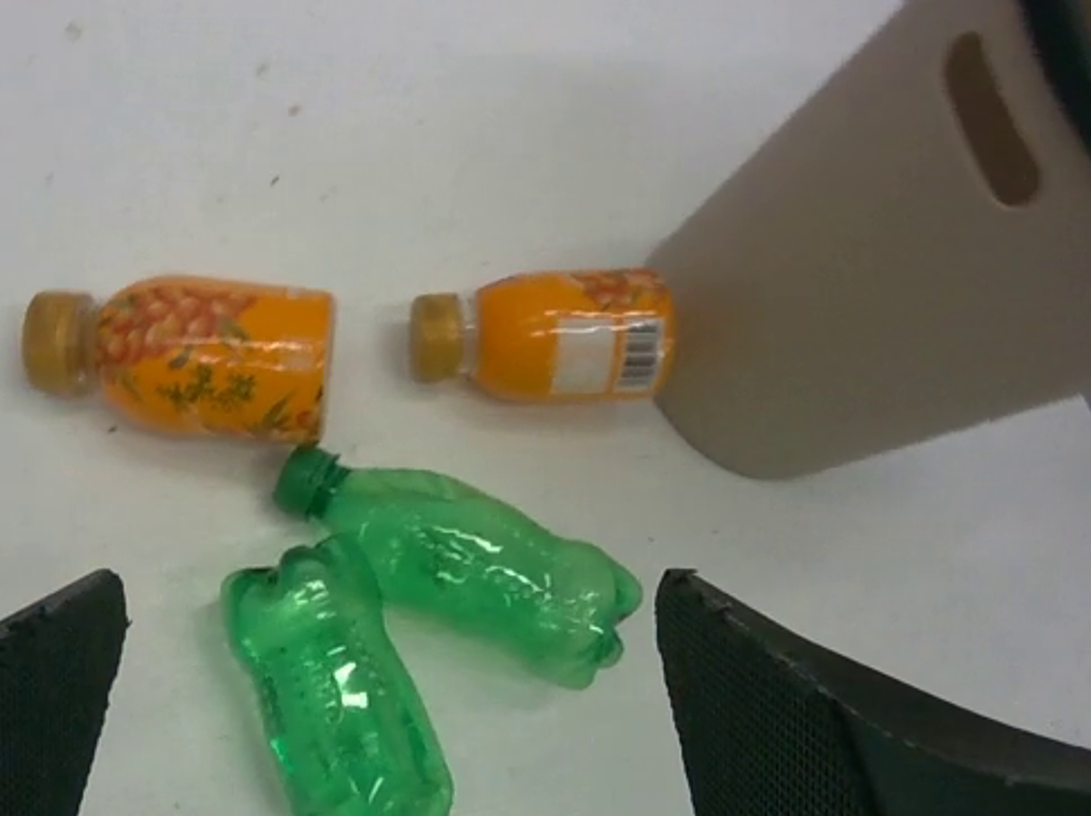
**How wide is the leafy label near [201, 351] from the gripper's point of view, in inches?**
2.2 in.

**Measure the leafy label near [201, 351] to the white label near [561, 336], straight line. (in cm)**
16.1 cm.

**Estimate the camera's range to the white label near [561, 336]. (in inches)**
15.5 in.

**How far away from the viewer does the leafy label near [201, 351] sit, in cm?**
32.3 cm.

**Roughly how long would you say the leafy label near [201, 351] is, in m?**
0.085 m.

